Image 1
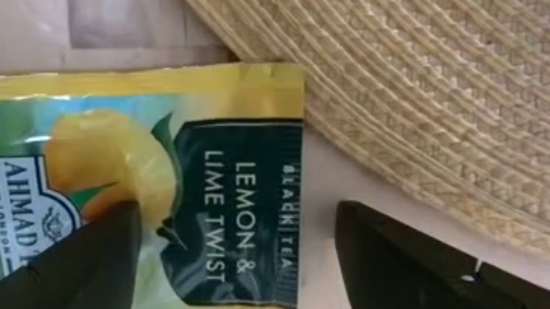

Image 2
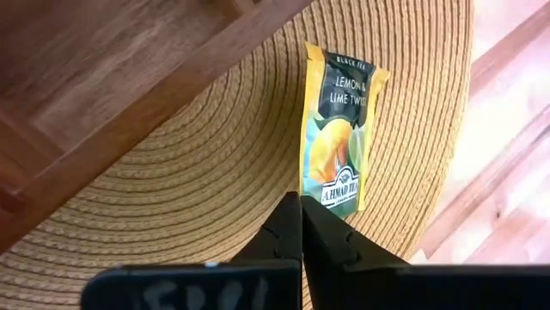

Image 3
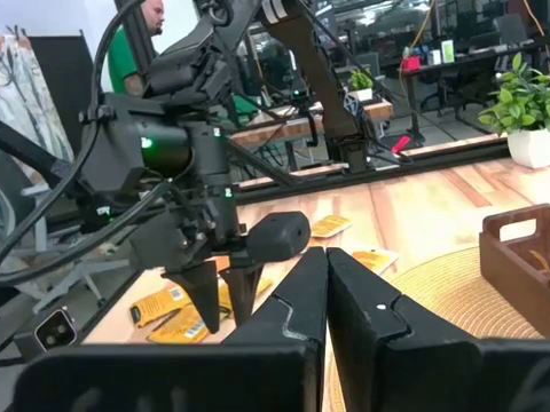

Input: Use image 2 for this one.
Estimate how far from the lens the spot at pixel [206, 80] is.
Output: 11.3 cm
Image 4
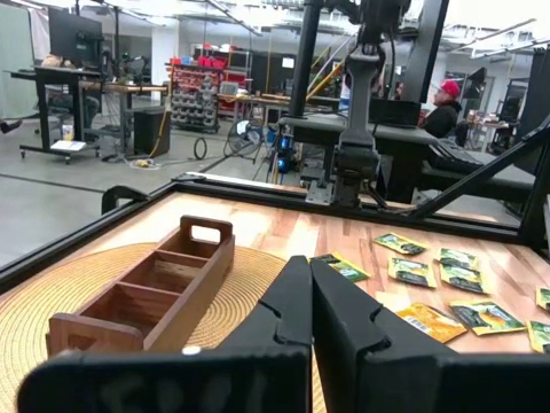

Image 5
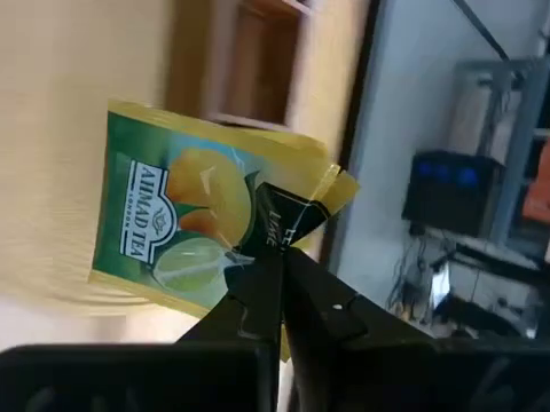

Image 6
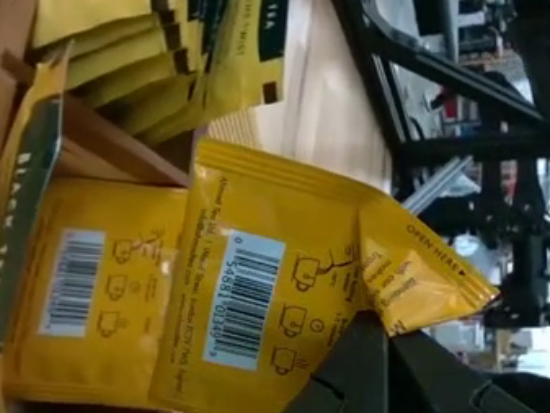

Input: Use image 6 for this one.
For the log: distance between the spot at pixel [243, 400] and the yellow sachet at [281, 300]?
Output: 2.1 cm
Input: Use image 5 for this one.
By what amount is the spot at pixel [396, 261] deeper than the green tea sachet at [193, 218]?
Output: 248.4 cm
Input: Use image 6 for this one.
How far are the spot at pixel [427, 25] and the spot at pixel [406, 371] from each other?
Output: 96.2 cm
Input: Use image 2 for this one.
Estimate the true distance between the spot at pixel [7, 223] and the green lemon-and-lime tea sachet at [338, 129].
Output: 12.8 cm
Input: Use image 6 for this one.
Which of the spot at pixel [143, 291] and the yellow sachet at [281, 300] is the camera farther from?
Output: the spot at pixel [143, 291]
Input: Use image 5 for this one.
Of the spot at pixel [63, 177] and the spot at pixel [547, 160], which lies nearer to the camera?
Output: the spot at pixel [63, 177]
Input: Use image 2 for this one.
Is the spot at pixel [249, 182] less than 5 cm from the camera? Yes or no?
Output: no
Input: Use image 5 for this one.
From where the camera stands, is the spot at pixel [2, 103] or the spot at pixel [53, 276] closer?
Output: the spot at pixel [2, 103]
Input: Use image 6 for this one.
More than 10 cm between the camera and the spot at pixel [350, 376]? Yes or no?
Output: no
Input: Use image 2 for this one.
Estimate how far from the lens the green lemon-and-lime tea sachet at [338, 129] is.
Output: 12.0 cm
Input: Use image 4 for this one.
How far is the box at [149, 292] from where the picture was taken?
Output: 35.1 cm
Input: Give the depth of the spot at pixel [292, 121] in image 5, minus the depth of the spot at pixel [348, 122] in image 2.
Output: 13.1 cm
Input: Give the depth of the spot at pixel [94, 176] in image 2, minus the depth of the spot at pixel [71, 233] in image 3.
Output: -214.8 cm
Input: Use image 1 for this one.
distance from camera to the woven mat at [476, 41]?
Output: 10.6 cm
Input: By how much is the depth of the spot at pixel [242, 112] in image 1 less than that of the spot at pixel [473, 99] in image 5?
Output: 259.7 cm
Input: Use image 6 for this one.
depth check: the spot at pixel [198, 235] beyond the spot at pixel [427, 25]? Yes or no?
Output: no
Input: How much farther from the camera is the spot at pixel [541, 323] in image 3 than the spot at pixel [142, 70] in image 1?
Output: 18.3 cm
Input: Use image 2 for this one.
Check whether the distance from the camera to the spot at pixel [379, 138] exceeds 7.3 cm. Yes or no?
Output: yes
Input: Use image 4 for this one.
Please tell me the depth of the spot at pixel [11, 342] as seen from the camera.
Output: 32.8 cm
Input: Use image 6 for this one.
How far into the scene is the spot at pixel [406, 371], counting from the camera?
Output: 7.9 cm
